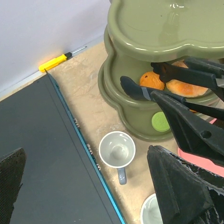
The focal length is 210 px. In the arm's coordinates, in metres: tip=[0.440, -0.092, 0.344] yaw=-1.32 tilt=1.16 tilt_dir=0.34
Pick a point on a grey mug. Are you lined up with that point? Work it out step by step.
Grey mug: pixel (117, 151)
Going straight down, the gripper lands at: (121, 171)
Gap right in the image ≈ -0.005 m
Gap up in the image ≈ 0.035 m
Image right, in the arm's axes = (cos(yaw), sin(yaw)) = (cos(-1.32), sin(-1.32)) = (0.248, -0.969)
Image up, in the arm's axes = (-sin(yaw), cos(yaw)) = (0.969, 0.248)
Move = gap right × image right + gap up × image up = -0.005 × (0.248, -0.969) + 0.035 × (0.969, 0.248) = (0.033, 0.014) m
Target = tip + move = (0.440, -0.092) + (0.033, 0.014) = (0.473, -0.078) m
Distance to move = √(0.033² + 0.014²) = 0.036 m
Lined up (within 0.02 m)? 0.036 ≥ 0.02, so no
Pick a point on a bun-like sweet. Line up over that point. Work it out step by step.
Bun-like sweet: pixel (183, 88)
Going straight down, the gripper lands at: (121, 171)
Gap right in the image ≈ 0.098 m
Gap up in the image ≈ 0.095 m
Image right, in the arm's axes = (cos(yaw), sin(yaw)) = (cos(-1.32), sin(-1.32)) = (0.248, -0.969)
Image up, in the arm's axes = (-sin(yaw), cos(yaw)) = (0.969, 0.248)
Move = gap right × image right + gap up × image up = 0.098 × (0.248, -0.969) + 0.095 × (0.969, 0.248) = (0.116, -0.071) m
Target = tip + move = (0.440, -0.092) + (0.116, -0.071) = (0.556, -0.163) m
Distance to move = √(0.116² + (-0.071)²) = 0.136 m
Lined up already (within 0.02 m)? 0.136 ≥ 0.02, so no
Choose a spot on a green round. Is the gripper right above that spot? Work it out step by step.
Green round: pixel (160, 121)
Going straight down, the gripper lands at: (121, 171)
Gap right in the image ≈ 0.086 m
Gap up in the image ≈ 0.110 m
Image right, in the arm's axes = (cos(yaw), sin(yaw)) = (cos(-1.32), sin(-1.32)) = (0.248, -0.969)
Image up, in the arm's axes = (-sin(yaw), cos(yaw)) = (0.969, 0.248)
Move = gap right × image right + gap up × image up = 0.086 × (0.248, -0.969) + 0.110 × (0.969, 0.248) = (0.128, -0.056) m
Target = tip + move = (0.440, -0.092) + (0.128, -0.056) = (0.568, -0.148) m
Distance to move = √(0.128² + (-0.056)²) = 0.140 m
Lined up (within 0.02 m)? 0.140 ≥ 0.02, so no
